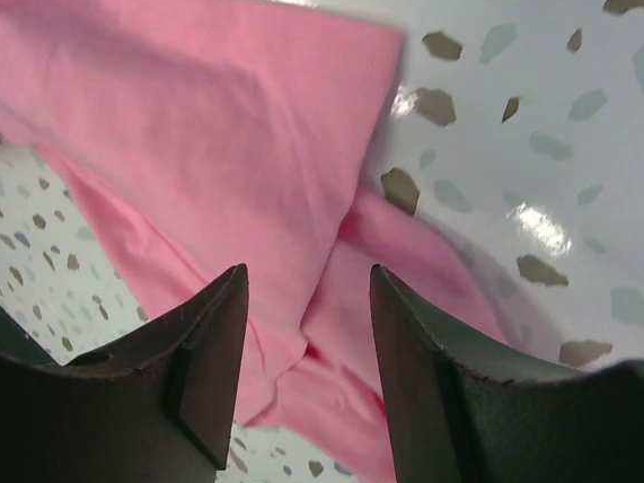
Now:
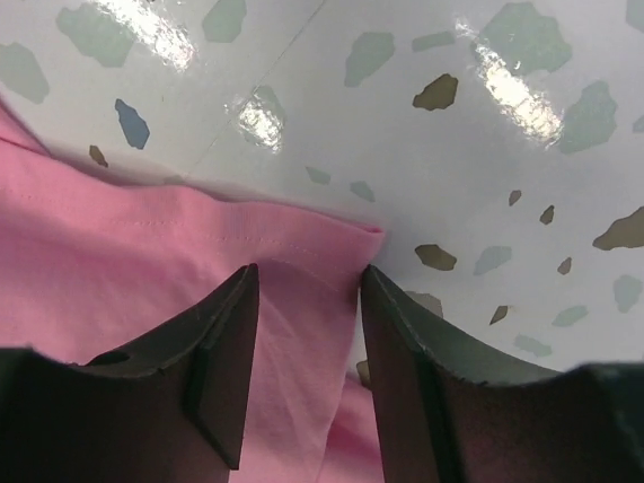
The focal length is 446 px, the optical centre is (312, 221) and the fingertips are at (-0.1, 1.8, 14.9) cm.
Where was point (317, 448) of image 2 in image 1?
[328, 234]
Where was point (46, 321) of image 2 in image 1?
[132, 104]
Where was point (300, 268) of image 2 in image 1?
[326, 71]
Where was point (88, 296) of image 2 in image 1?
[162, 87]
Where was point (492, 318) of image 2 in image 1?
[503, 116]
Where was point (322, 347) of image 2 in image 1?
[344, 147]
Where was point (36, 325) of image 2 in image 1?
[125, 106]
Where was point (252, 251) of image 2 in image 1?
[288, 57]
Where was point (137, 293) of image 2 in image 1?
[196, 88]
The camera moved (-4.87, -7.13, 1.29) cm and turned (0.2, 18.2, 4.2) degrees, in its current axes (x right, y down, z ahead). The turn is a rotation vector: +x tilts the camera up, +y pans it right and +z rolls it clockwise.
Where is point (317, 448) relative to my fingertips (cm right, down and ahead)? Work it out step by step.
Match in image 1: (328, 234)
Lens distortion: small
Corrected for the turn = (328, 234) rotated by (-0.2, -18.2, -4.2) degrees = (184, 240)
Disparity in y = 240 − 448 = -208 px
Pixels from centre = 240 − 221 = 19 px
Depth = (focal length × move down − pixels from centre × move ahead) / disparity = (446 × (-7.13) − 19 × 1.29) / (-208) = (-3179.98 − 24.51) / (-208) = -3204.49 / (-208) = 15.4 cm
Right of the camera = (x − centre x) × depth / focal length = (317 − 312) × 15.4 / 446 = 0.2 cm
Down from the camera = (y − centre y) × depth / focal length = (448 − 221) × 15.4 / 446 = 7.8 cm
Offset = (right, down, depth) − fingertips = (0.2, 7.8, 15.4) − (-0.1, 1.8, 14.9) = (0.3, 6.0, 0.5) cm
Would the fingertips close on that exact spot? no
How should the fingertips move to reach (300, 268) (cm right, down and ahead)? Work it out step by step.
Match in image 1: (326, 71)
Lens distortion: small
Corrected for the turn = (326, 71) rotated by (-0.2, -18.2, -4.2) degrees = (169, 71)
Disparity in y = 71 − 268 = -197 px
Pixels from centre = 71 − 221 = -150 px
Depth = (focal length × move down − pixels from centre × move ahead) / disparity = (446 × (-7.13) − (-150) × 1.29) / (-197) = (-3179.98 − (-193.5)) / (-197) = -2986.48 / (-197) = 15.2 cm
Right of the camera = (x − centre x) × depth / focal length = (300 − 312) × 15.2 / 446 = -0.4 cm
Down from the camera = (y − centre y) × depth / focal length = (268 − 221) × 15.2 / 446 = 1.6 cm
Offset = (right, down, depth) − fingertips = (-0.4, 1.6, 15.2) − (-0.1, 1.8, 14.9) = (-0.3, -0.2, 0.3) cm
Would the fingertips close on that exact spot? yes
